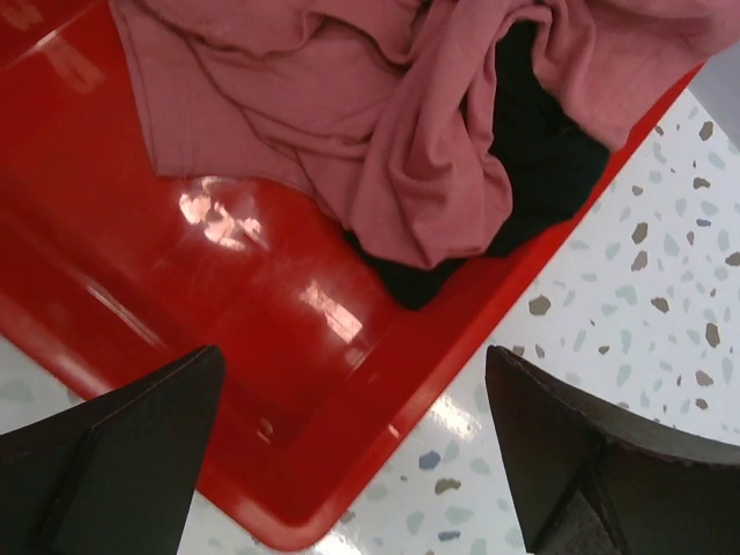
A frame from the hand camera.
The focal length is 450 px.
- Based on the image, should the gripper go right or left to steer clear of the cloth at x=332, y=98?
= right
- Which way along the image's horizontal axis does the cloth at x=332, y=98 need to go to meet the red tray at x=132, y=268? Reply with left or right.
= left
- Should the cloth at x=332, y=98 go down or up in the frame in order to reach the red tray at x=132, y=268?
= down
